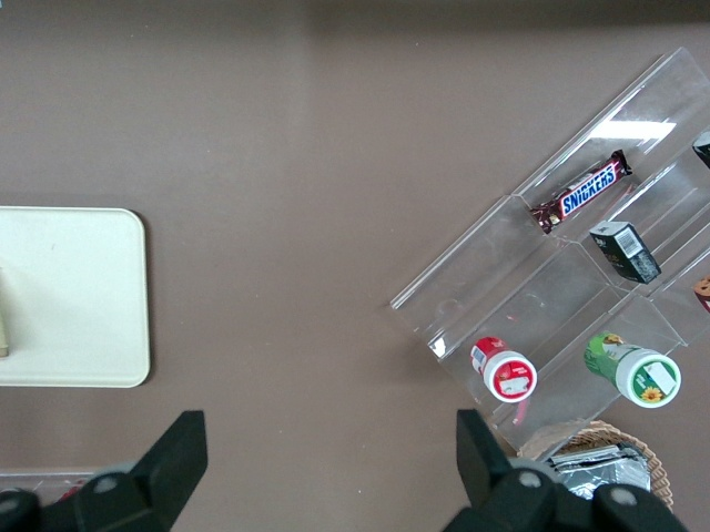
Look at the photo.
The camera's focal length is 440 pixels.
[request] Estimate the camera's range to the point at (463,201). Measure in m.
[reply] 0.610 metres
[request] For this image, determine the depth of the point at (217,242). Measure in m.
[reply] 0.615 metres
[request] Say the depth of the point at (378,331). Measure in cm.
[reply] 62.8 centimetres
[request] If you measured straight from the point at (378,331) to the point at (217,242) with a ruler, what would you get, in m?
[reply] 0.259 metres
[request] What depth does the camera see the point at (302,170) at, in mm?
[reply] 604 millimetres
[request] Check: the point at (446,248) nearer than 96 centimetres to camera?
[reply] yes
